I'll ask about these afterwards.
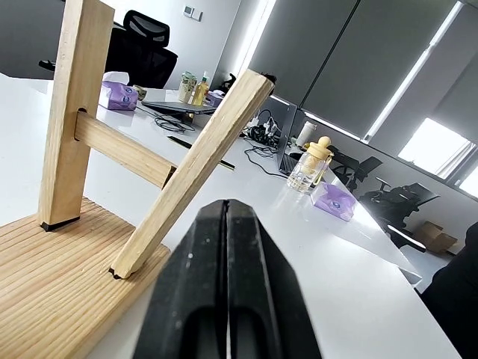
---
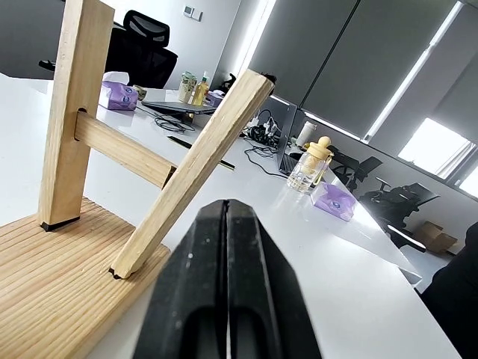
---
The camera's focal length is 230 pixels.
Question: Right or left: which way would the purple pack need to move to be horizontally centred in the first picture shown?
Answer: left

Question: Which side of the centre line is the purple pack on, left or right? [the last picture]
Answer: right

